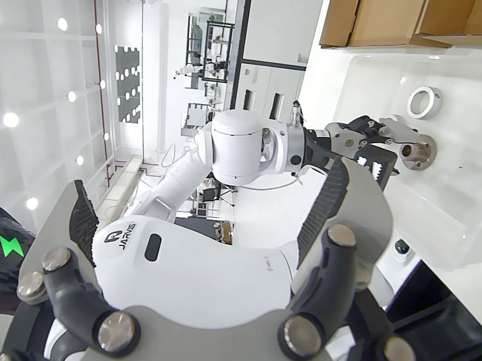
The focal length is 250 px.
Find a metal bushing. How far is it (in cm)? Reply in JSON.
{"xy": [416, 155], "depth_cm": 34.7}
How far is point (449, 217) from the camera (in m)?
0.30
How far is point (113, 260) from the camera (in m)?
0.41
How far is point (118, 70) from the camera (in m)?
6.27
